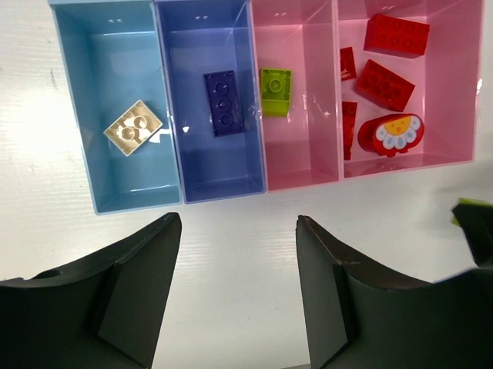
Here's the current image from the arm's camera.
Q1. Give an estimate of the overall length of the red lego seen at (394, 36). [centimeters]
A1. 6.7

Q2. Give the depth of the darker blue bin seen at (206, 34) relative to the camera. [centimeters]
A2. 30.3

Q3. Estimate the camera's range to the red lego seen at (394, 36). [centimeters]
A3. 31.8

